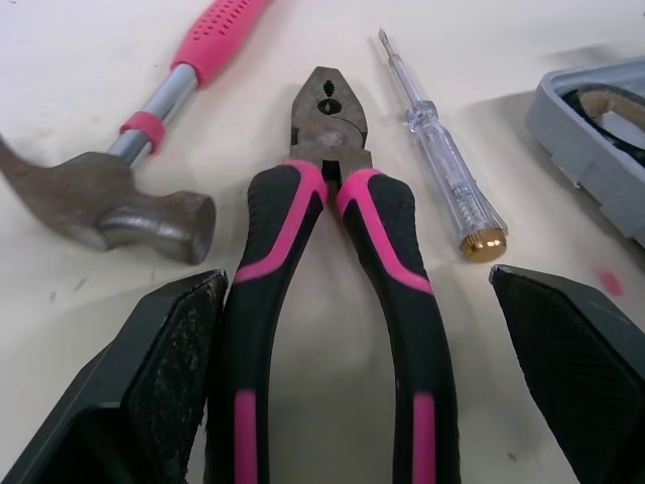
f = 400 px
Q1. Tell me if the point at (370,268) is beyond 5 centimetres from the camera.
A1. yes

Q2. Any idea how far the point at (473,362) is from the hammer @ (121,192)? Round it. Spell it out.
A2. ten centimetres

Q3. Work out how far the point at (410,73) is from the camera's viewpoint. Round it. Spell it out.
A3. eighteen centimetres

